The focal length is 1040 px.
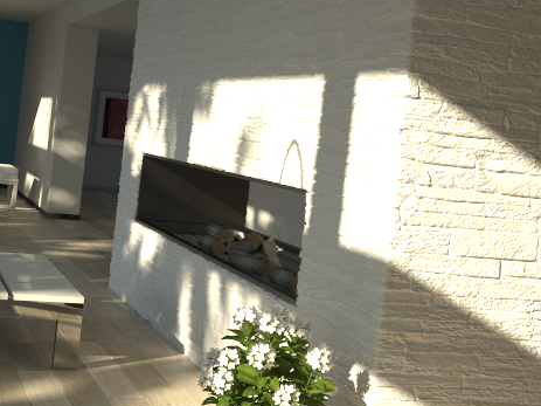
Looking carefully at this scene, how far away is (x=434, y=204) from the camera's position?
3.09 meters

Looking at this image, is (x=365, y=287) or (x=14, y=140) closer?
(x=365, y=287)

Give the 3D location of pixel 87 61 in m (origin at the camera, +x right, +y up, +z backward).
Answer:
(-1.85, 1.43, -10.34)

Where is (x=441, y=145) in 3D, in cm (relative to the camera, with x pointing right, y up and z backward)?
(50, 17, -308)

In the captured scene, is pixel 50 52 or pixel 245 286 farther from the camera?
pixel 50 52

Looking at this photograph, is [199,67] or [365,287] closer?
[365,287]

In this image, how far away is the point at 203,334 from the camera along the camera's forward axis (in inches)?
183

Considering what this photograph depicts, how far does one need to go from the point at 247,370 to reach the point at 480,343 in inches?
29.5

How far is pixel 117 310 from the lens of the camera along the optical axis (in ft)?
19.0

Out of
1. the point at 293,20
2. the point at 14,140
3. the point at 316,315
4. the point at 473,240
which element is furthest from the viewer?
the point at 14,140

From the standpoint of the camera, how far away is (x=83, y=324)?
5.32 m

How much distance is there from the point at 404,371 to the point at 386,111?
769 mm

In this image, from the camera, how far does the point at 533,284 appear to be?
323cm

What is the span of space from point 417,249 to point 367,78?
1.86ft

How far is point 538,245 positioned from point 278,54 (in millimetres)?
1325

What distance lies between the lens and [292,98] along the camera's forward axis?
3.85 metres

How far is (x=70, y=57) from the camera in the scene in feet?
33.7

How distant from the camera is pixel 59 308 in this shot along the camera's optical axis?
4305mm

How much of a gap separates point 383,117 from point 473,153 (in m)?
0.29

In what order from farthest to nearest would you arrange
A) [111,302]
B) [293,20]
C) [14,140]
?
[14,140] > [111,302] > [293,20]

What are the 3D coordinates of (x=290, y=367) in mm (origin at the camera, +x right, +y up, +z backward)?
(55, -461, -2956)

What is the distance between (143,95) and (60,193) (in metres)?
4.44

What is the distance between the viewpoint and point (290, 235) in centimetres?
936
